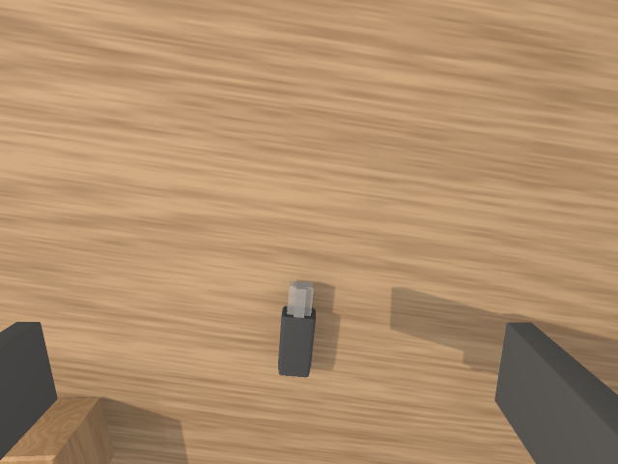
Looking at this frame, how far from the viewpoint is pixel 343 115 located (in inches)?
6.48

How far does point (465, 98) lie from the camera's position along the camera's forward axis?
16.2cm

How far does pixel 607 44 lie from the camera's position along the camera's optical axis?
0.510ft

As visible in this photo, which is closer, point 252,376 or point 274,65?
point 274,65

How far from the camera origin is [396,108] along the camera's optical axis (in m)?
0.164

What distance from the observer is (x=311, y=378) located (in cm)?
20.4

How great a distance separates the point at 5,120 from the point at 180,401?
0.530 ft

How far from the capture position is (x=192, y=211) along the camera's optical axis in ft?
0.584

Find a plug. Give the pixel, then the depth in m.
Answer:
[297,331], 0.182 m

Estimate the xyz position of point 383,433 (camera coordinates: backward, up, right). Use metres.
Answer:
(-0.214, -0.114, 0.042)

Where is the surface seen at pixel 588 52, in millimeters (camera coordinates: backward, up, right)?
(-156, 74, 115)

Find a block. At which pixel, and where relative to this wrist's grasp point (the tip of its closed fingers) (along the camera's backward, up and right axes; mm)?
(66, 436), offset (-90, -66, -108)

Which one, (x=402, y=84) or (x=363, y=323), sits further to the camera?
(x=363, y=323)

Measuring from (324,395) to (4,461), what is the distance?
0.152 m

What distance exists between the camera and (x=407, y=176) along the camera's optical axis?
6.77 inches

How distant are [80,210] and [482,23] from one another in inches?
7.63

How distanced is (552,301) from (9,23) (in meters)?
0.274

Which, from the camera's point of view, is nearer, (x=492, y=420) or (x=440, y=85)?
(x=440, y=85)

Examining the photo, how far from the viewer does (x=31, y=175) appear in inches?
6.85
